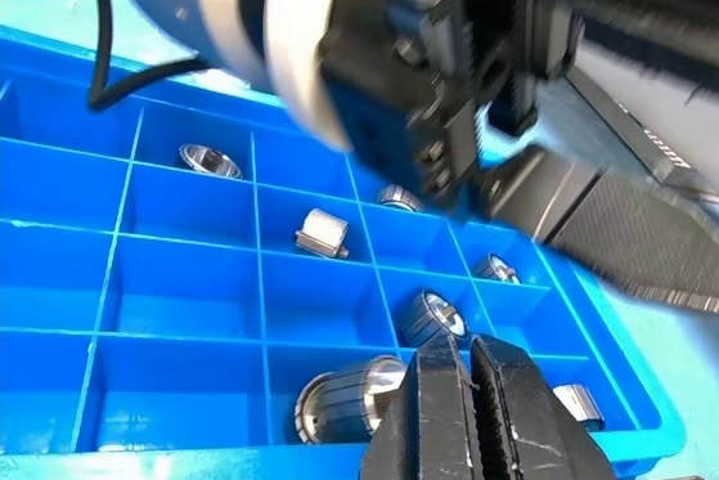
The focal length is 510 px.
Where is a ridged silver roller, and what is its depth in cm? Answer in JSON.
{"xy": [430, 315], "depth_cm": 24.7}
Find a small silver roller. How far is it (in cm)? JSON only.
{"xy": [493, 267], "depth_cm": 29.7}
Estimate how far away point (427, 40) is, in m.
0.08
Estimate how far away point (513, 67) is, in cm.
10.5
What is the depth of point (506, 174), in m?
0.12
